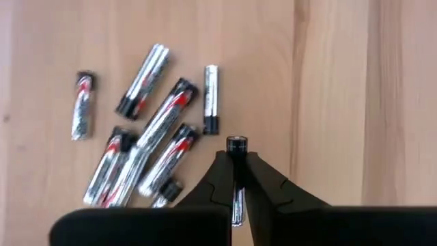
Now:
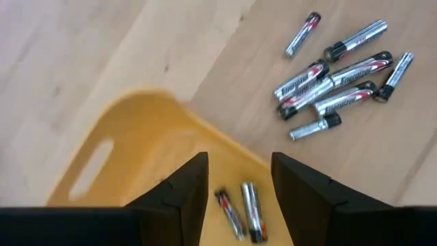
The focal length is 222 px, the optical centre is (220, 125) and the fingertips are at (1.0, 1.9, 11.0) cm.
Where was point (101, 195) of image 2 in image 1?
out of view
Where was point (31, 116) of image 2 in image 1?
out of view
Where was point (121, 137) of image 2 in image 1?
out of view
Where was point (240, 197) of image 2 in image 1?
out of view
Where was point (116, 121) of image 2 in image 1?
out of view
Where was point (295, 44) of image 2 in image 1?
[79, 123]
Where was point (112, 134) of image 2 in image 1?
out of view
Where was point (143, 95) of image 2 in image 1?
out of view
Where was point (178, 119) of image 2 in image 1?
out of view
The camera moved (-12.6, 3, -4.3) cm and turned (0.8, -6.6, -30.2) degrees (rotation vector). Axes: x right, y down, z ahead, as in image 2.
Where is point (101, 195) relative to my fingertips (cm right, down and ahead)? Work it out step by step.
Match in image 1: out of view, so can't triangulate
Depth ≈ 16.9 cm
Right of the camera ≈ -9.2 cm
Down from the camera ≈ 5.4 cm
Offset = (right, down, depth) - fingertips = (-9.2, 5.4, 16.9) - (1.0, 1.9, 11.0) = (-10.2, 3.5, 5.9) cm
Between the fingers? no
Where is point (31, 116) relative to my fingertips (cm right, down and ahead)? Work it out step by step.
Match in image 1: out of view, so can't triangulate
Depth ≈ 22.4 cm
Right of the camera ≈ -19.3 cm
Down from the camera ≈ -0.9 cm
Offset = (right, down, depth) - fingertips = (-19.3, -0.9, 22.4) - (1.0, 1.9, 11.0) = (-20.3, -2.8, 11.4) cm
Between the fingers? no
